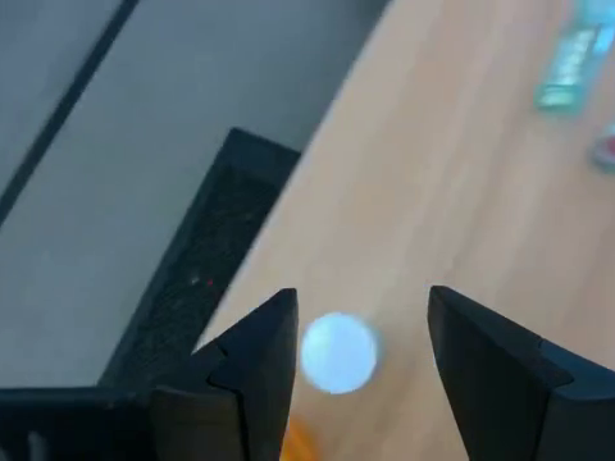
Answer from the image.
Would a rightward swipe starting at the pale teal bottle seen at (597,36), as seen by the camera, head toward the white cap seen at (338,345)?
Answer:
No.
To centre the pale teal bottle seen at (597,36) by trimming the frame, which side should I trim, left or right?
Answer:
Left.
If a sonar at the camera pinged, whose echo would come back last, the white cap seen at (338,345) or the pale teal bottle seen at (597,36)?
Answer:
The pale teal bottle.
